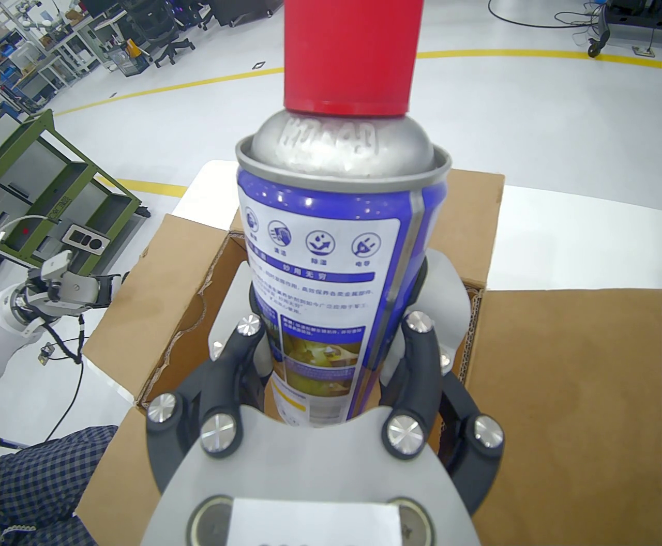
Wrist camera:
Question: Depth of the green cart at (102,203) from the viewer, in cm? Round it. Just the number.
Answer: 165

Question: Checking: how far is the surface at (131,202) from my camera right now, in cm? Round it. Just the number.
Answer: 158

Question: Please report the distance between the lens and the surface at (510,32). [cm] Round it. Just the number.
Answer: 150

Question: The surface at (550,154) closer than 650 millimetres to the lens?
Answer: no

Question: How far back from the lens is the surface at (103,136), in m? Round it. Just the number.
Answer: 2.70

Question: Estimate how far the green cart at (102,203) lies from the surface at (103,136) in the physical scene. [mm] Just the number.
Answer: 1789

